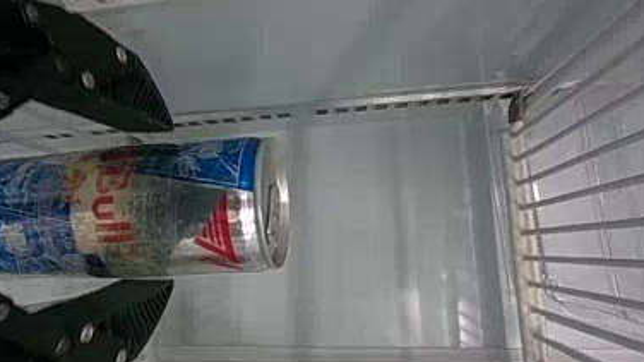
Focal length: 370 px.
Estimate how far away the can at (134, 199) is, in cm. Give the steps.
True size: about 4.8 cm
Endpoints: (132, 146), (139, 274)
Size in pixels = sqrt((139 - 132)^2 + (274 - 146)^2) = 128 px
Depth = focal length * true size / size in pixels = 370 * 4.8 / 128 = 13.9 cm
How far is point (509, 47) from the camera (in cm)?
19.7
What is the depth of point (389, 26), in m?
0.177
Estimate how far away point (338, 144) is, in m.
0.291
